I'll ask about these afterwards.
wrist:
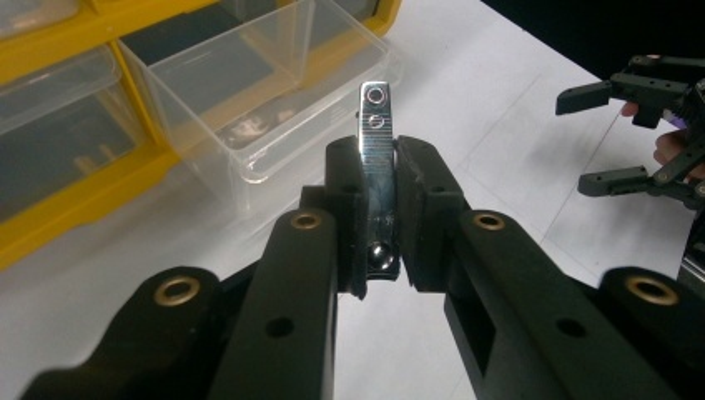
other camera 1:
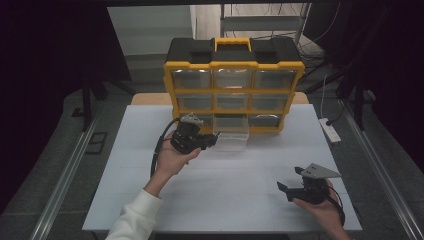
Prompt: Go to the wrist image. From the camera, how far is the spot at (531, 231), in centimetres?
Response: Looks like 30.5 centimetres.

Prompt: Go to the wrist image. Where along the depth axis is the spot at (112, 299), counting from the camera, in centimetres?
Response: Close to 21.4 centimetres.

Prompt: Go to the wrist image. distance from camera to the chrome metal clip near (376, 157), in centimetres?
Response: It's about 11.0 centimetres away.

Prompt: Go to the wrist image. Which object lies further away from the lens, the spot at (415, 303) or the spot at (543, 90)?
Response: Farther: the spot at (543, 90)

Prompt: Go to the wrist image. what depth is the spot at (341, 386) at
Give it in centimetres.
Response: That's 21.7 centimetres.

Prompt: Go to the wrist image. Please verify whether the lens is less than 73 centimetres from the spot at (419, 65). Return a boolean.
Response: true

